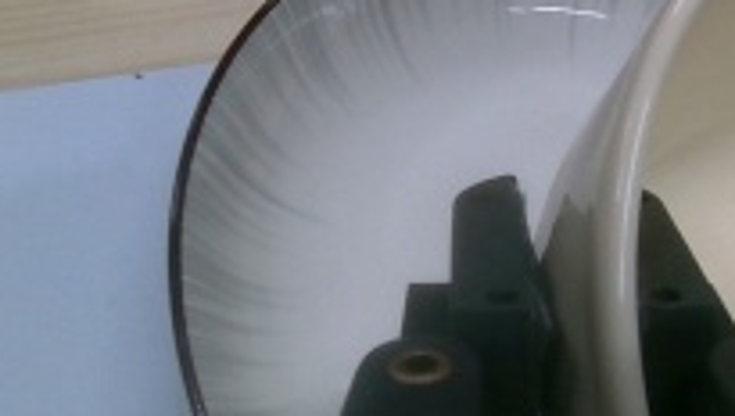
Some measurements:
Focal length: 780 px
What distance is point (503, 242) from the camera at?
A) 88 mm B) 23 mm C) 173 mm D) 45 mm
A) 88 mm
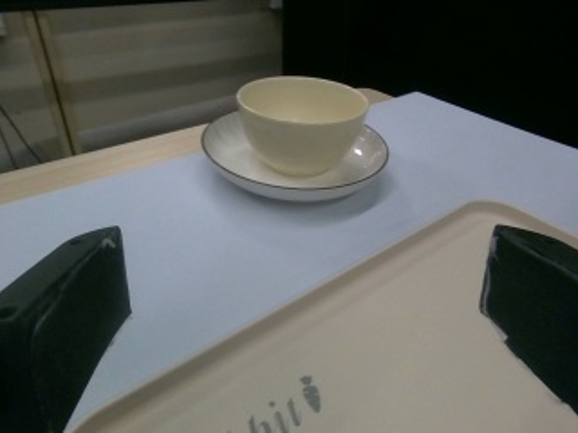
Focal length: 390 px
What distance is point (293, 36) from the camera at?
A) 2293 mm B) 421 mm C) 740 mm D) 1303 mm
D) 1303 mm
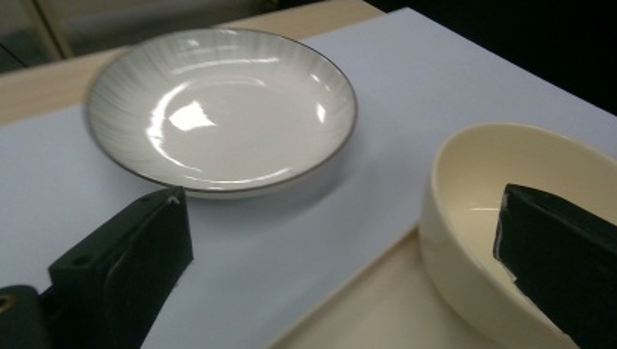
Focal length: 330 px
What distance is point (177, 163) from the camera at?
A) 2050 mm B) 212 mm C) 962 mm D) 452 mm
B) 212 mm
